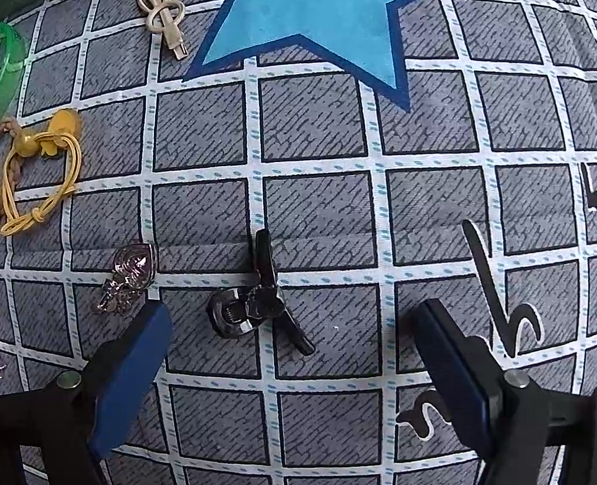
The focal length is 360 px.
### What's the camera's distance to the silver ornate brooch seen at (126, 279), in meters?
about 0.127 m

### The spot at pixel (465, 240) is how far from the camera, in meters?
about 0.121 m

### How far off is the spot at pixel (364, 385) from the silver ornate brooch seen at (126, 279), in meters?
about 0.096 m

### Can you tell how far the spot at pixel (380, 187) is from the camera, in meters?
about 0.124 m

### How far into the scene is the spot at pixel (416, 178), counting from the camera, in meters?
about 0.123 m

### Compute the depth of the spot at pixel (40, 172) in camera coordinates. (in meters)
about 0.139 m

